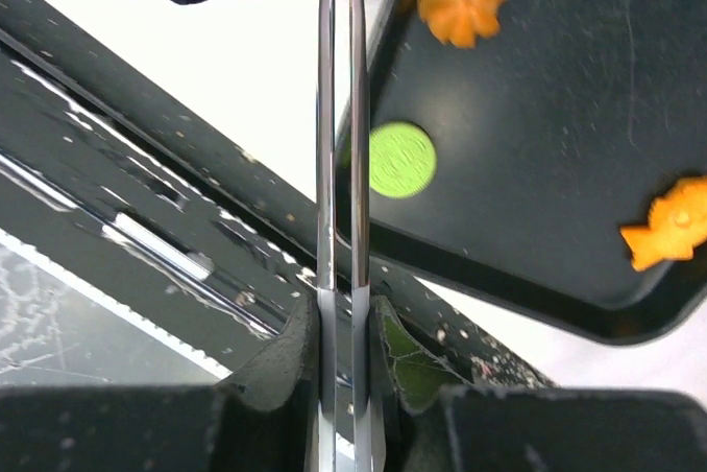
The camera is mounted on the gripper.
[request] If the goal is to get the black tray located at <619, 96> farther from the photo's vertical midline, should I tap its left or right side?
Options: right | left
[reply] left
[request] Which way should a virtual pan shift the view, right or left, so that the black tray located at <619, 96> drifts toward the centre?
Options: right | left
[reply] right
